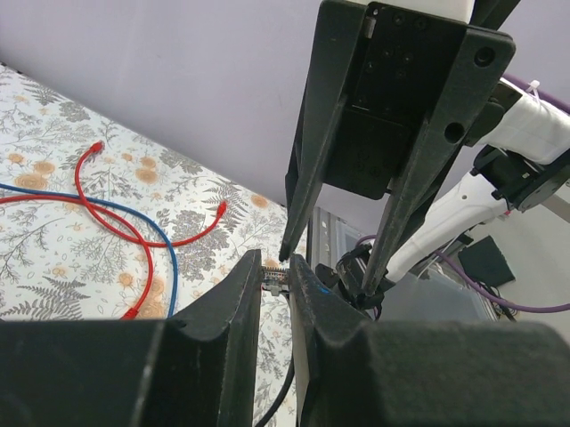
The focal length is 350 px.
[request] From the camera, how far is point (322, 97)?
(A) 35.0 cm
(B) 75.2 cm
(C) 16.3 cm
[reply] C
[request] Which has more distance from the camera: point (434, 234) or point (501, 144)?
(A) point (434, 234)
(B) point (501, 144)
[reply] A
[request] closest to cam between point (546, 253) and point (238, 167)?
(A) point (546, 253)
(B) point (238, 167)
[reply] B
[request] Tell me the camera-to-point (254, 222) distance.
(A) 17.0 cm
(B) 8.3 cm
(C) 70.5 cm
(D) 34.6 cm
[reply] C
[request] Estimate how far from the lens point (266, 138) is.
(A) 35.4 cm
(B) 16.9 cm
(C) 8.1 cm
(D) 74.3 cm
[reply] D
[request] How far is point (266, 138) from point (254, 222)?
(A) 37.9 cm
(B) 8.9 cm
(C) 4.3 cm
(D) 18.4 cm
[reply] D
